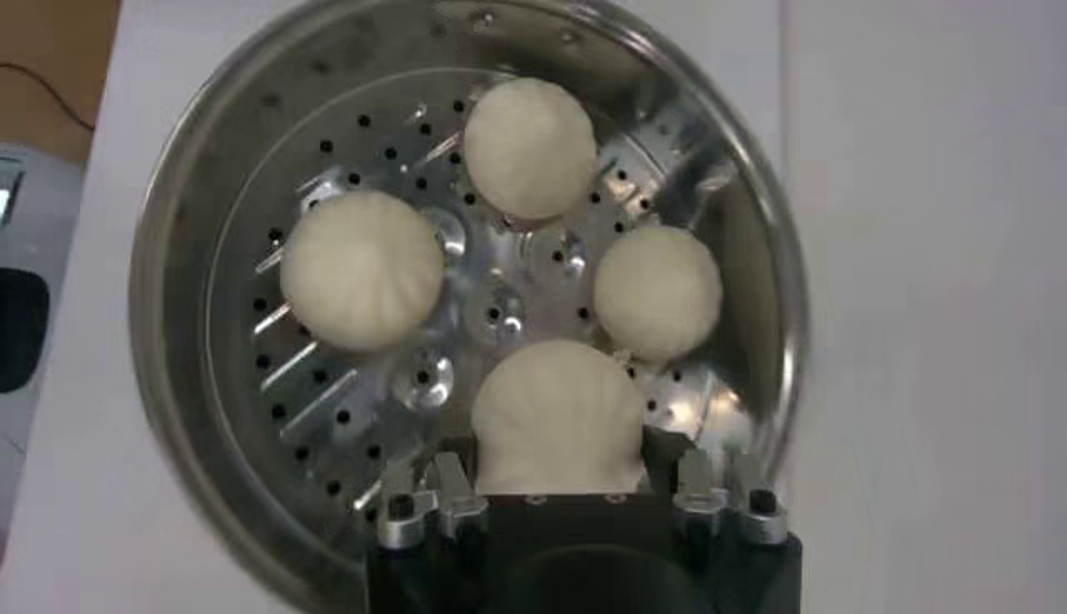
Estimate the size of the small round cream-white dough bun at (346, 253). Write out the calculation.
Actual span ~ 7.1 cm
Opposite edges: (306, 213), (417, 324)
Span in the image = sqrt((417 - 306)**2 + (324 - 213)**2) = 157 px
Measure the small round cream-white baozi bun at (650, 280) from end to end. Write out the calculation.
Actual span ~ 6.9 cm
Opposite edges: (622, 238), (694, 346)
Span in the image = sqrt((694 - 622)**2 + (346 - 238)**2) = 130 px
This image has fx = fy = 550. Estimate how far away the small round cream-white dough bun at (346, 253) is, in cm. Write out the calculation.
Depth = focal length * actual span / span in the image = 550 * 7.1 / 157 = 24.9 cm
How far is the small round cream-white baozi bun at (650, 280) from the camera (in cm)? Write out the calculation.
Depth = focal length * actual span / span in the image = 550 * 6.9 / 130 = 29.2 cm
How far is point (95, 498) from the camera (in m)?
0.362
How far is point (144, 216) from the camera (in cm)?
19.5
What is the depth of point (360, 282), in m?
0.242
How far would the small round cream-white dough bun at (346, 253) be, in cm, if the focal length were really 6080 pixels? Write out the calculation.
Depth = focal length * actual span / span in the image = 6080 * 7.1 / 157 = 275.0 cm
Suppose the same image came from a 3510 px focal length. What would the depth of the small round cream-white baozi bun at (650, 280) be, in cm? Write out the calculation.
Depth = focal length * actual span / span in the image = 3510 * 6.9 / 130 = 186.3 cm
